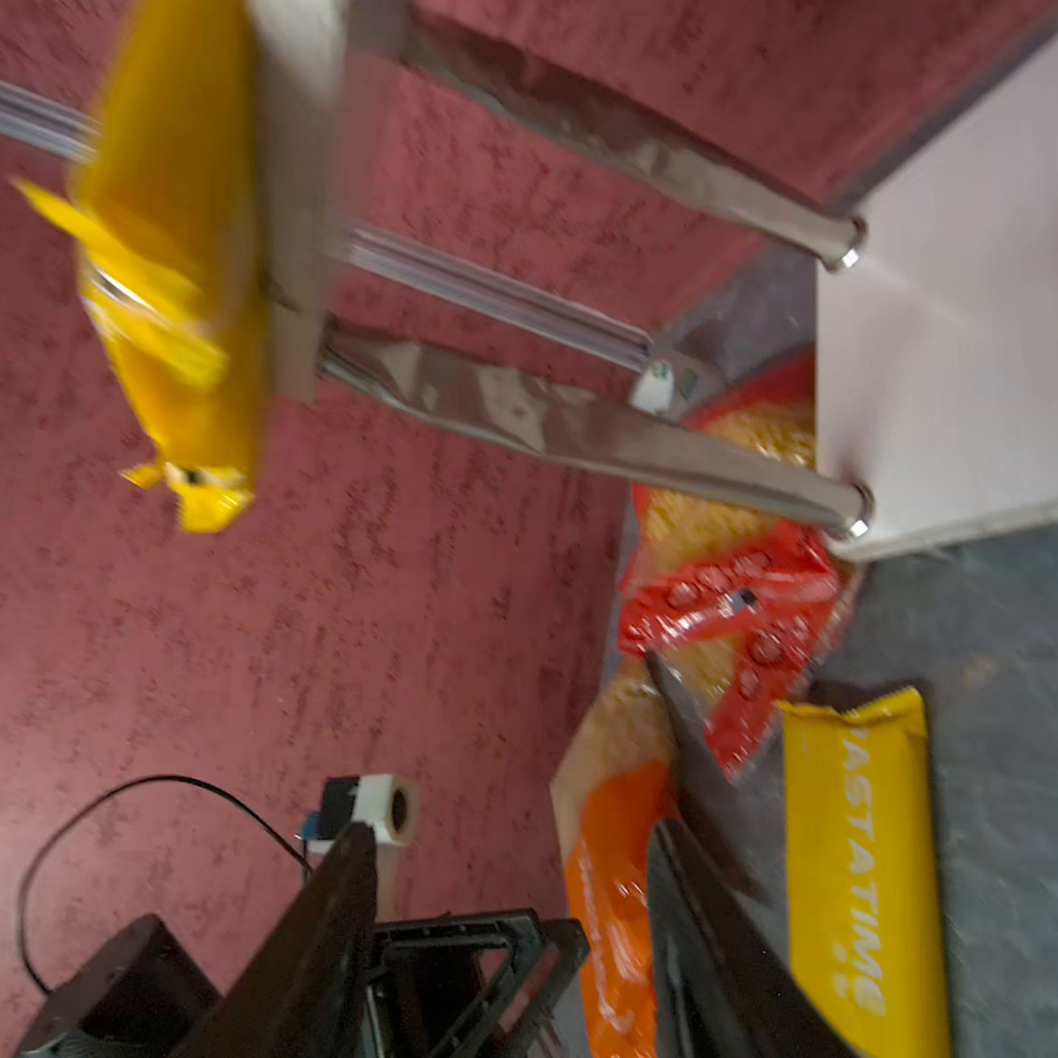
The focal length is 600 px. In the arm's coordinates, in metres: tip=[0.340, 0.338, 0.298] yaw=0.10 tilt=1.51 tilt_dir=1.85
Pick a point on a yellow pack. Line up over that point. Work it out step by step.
Yellow pack: pixel (868, 964)
Where the gripper would land: right of the picture
Error right in the picture ≈ -0.166 m
Error up in the picture ≈ 0.058 m
Picture right, in the arm's axes = (cos(yaw), sin(yaw)) = (cos(0.10), sin(0.10)) = (0.995, 0.100)
Picture up, in the arm's axes = (-sin(yaw), cos(yaw)) = (-0.100, 0.995)
Move = error right · picture right + error up · picture up = -0.166 · (0.995, 0.100) + 0.058 · (-0.100, 0.995) = (-0.171, 0.041) m
Goal = tip + move = (0.340, 0.338) + (-0.171, 0.041) = (0.169, 0.379) m
Distance to move = √((-0.171)² + 0.041²) = 0.176 m
Already lined up (within 0.02 m)? 0.176 ≥ 0.02, so no
